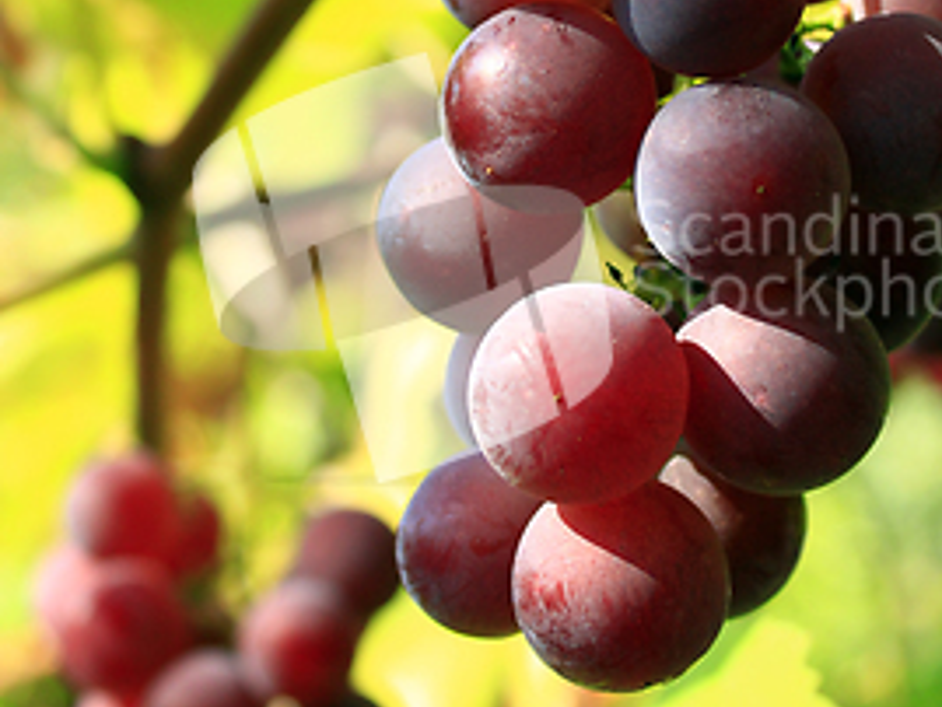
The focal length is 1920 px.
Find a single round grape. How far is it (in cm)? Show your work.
Location: (579, 393)
Edges: (502, 474), (653, 309)
Size in pixels = √((653 - 502)² + (474 - 309)²) = 224 px
True size ≈ 1.9 cm
Distance = focal length · true size / size in pixels = 1920 · 1.9 / 224 = 16.3 cm
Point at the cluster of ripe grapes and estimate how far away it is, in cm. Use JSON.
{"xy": [677, 120], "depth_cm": 16.5}
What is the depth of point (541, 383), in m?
0.163
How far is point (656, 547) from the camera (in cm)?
16.8
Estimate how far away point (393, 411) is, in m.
0.220
